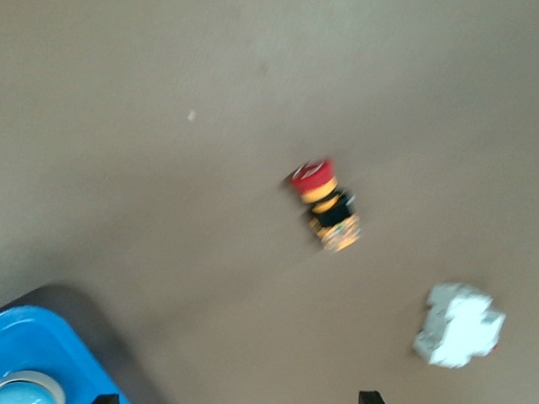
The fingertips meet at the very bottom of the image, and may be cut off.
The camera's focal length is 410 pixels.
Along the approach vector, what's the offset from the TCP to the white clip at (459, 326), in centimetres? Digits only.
23.9
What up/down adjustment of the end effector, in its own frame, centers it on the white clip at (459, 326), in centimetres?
down by 4.2
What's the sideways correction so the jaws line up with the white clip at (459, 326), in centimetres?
right by 21.0
